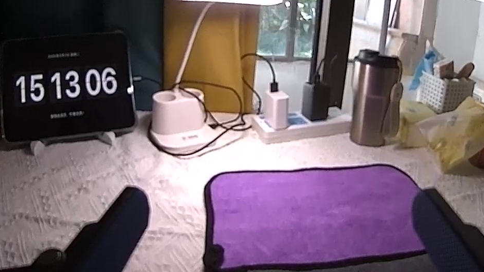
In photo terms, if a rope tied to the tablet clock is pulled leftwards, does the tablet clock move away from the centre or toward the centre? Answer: Away from the centre
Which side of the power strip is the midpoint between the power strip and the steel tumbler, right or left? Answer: Right
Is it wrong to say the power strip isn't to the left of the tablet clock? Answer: No
